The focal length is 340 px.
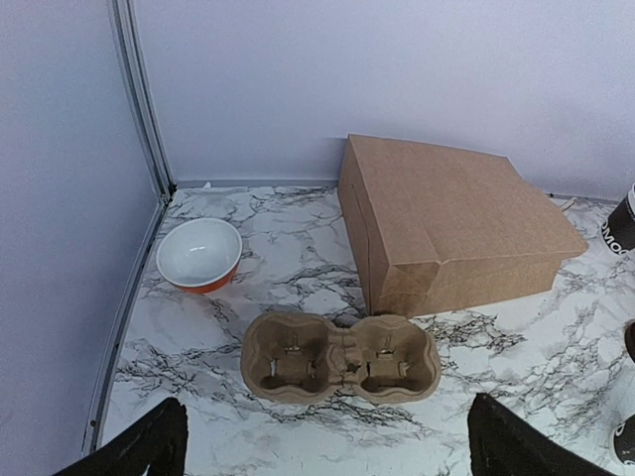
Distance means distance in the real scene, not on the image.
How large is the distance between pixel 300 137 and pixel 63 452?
59.3 centimetres

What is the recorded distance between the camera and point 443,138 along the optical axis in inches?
21.96

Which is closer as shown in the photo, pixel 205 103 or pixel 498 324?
pixel 498 324

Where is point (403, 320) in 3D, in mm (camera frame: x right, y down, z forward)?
(91, 87, 370)

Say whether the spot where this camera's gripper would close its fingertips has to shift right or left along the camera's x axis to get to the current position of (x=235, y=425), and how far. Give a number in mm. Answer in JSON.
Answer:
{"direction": "left", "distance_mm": 97}

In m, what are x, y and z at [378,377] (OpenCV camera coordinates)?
(0.063, 0.154, 0.364)

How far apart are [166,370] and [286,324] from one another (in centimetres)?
16.3

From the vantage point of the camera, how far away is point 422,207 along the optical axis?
397 mm

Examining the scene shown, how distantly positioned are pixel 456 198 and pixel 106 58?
54.1cm

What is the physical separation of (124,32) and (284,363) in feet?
1.726

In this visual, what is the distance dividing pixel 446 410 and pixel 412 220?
0.227m

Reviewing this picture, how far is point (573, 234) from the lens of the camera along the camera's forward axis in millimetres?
382

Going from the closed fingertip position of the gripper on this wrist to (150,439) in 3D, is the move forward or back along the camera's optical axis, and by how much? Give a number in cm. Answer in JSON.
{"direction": "back", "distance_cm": 2.3}

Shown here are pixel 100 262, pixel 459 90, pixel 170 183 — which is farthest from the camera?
pixel 170 183

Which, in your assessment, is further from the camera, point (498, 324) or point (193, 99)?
point (193, 99)

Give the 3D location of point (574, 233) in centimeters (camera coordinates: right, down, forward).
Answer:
(35.7, -1.5, 38.4)

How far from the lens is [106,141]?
16.17 inches

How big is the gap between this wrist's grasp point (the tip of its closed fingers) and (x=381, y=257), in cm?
27.5

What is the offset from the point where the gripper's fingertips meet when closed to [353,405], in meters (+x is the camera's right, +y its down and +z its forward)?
(0.033, 0.126, 0.251)

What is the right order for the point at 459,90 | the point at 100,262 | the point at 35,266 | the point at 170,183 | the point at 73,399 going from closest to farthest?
the point at 35,266, the point at 73,399, the point at 100,262, the point at 459,90, the point at 170,183

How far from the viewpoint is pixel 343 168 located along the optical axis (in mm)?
530

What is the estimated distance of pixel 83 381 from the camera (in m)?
0.344

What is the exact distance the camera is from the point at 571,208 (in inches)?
23.86

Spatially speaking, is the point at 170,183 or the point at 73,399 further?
the point at 170,183

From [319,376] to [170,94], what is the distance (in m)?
0.485

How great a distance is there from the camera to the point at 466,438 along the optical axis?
313 mm

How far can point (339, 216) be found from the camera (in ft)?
1.792
